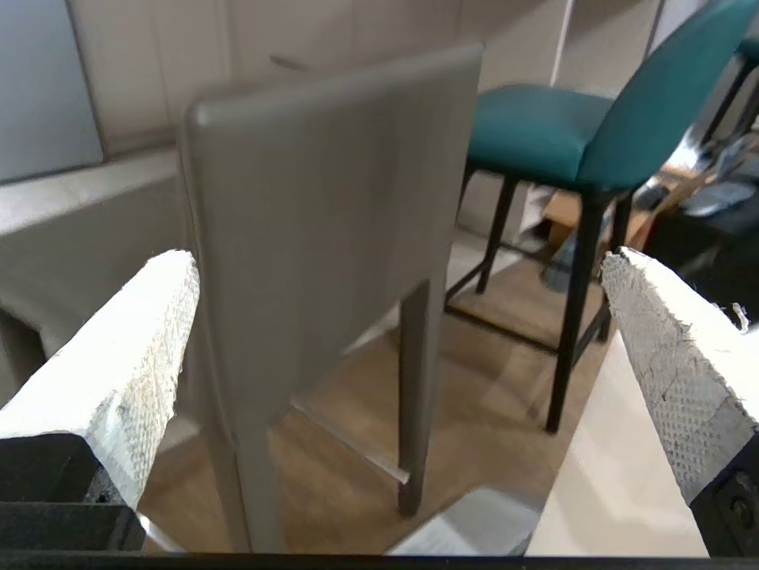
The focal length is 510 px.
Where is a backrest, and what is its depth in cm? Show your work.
Pixel: (666, 92)
Opposite edges: (639, 68), (699, 110)
Size in the image = √((699 - 639)² + (110 - 68)²) = 73 px
Actual size ≈ 11.2 cm
Distance from the camera = focal length · actual size / size in the image = 510 · 11.2 / 73 = 78.2 cm
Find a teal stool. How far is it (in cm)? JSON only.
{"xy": [572, 141], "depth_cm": 83.2}
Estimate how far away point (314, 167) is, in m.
0.331
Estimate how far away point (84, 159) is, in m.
2.176
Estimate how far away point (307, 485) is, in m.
0.966
